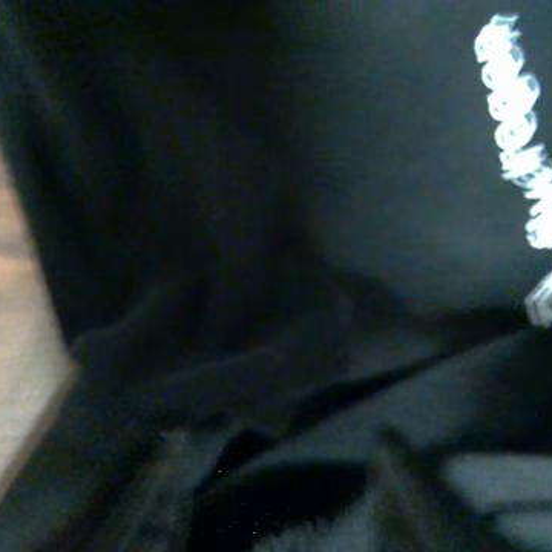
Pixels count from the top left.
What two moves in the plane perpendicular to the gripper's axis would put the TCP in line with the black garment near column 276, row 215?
The gripper should go 0.3 centimeters right and 2.9 centimeters up.

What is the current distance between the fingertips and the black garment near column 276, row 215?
Looks like 6.2 centimeters.

